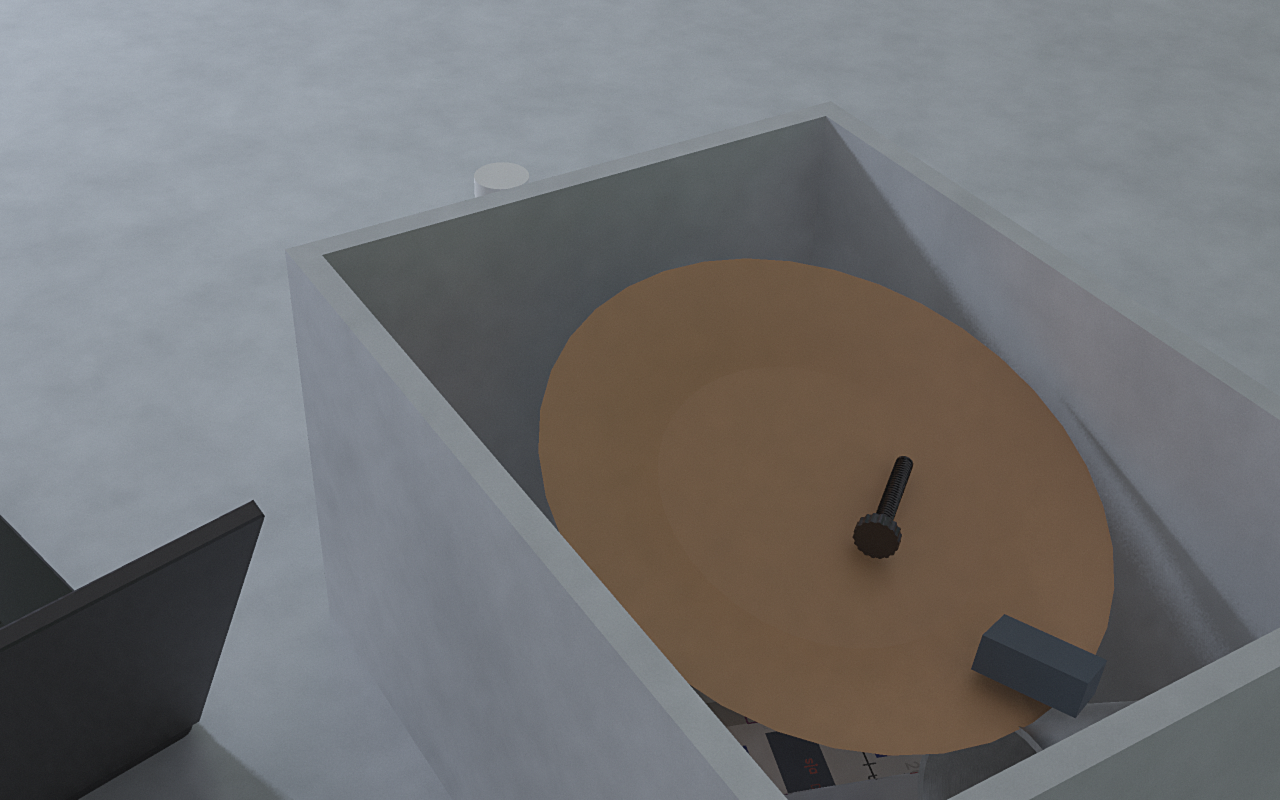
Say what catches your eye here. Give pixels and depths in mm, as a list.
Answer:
- bolt (881, 524): 665 mm
- block (1039, 665): 622 mm

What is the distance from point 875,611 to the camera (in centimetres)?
66.2

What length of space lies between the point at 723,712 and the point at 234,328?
46.6 centimetres

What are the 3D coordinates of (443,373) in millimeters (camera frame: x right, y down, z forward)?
(-95, -13, 800)

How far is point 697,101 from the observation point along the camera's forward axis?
1.344m

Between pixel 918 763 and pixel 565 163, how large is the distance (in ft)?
2.105

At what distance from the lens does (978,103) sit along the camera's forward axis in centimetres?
135.2

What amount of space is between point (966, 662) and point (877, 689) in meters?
0.044

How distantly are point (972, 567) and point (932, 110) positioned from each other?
0.725 meters

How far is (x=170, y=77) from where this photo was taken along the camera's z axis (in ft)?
4.456

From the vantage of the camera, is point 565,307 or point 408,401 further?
point 565,307

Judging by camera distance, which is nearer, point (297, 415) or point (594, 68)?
point (297, 415)

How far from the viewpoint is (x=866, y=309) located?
0.758 m

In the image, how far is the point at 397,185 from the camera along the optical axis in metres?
1.222

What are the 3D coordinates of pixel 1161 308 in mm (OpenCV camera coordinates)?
(350, -61, 1111)

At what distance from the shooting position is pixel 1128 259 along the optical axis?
1161 mm

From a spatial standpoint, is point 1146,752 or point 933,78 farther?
point 933,78

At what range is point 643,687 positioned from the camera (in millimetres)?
526
